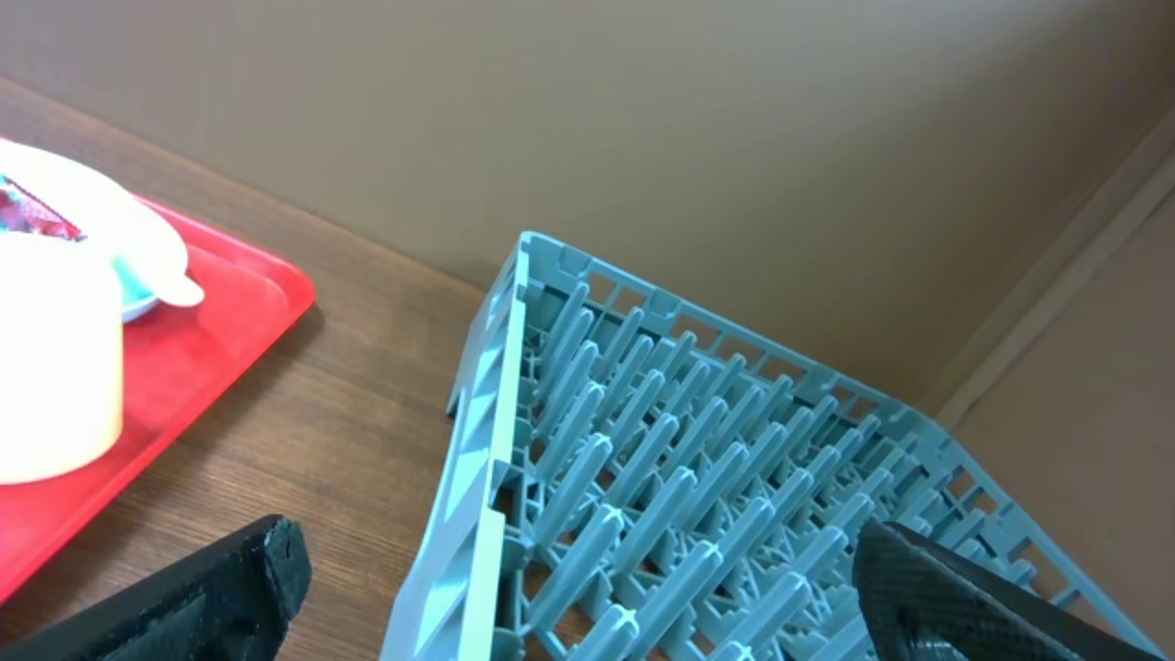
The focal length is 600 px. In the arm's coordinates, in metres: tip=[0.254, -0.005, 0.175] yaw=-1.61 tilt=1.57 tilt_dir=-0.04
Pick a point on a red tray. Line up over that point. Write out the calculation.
Red tray: pixel (193, 347)
Where the gripper would land: below the image
Gap right in the image ≈ -0.170 m
Gap up in the image ≈ 0.246 m
Image right, in the arm's axes = (cos(yaw), sin(yaw)) = (cos(-1.61), sin(-1.61)) = (-0.039, -0.999)
Image up, in the arm's axes = (-sin(yaw), cos(yaw)) = (0.999, -0.039)
Move = gap right · image right + gap up · image up = -0.170 · (-0.039, -0.999) + 0.246 · (0.999, -0.039) = (0.252, 0.160) m
Target = tip + move = (0.254, -0.005) + (0.252, 0.160) = (0.506, 0.155) m
Length of the move = √(0.252² + 0.160²) = 0.299 m
Lined up before moving (within 0.02 m)? 0.299 ≥ 0.02, so no
